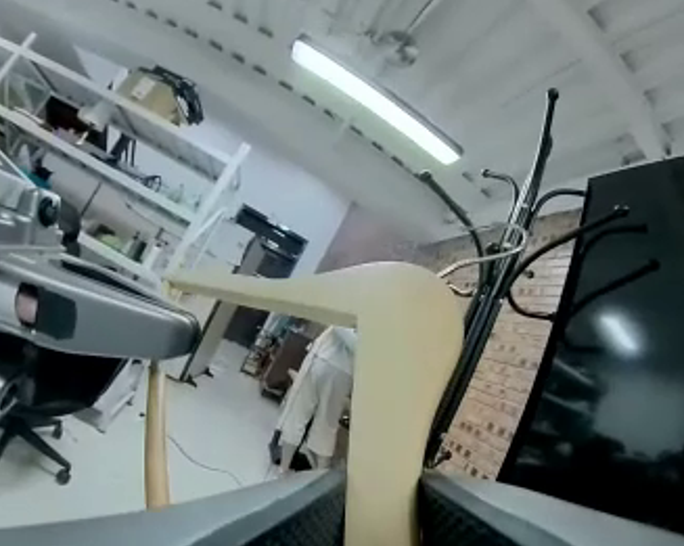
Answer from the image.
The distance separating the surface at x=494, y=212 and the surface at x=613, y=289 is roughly 203.5 cm.
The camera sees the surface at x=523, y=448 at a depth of 37.4 cm.
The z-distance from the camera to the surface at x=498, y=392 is 129.1 cm.
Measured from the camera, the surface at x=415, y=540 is 7.8 cm away.
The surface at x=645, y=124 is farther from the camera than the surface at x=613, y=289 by 68.2 cm.
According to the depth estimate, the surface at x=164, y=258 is 177.5 cm from the camera.
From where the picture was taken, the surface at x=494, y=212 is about 220.2 cm away.
